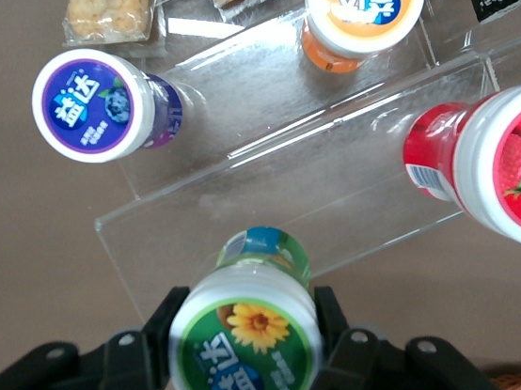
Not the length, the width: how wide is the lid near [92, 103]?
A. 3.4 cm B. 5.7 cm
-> B.
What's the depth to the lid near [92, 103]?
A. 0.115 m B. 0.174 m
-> B.
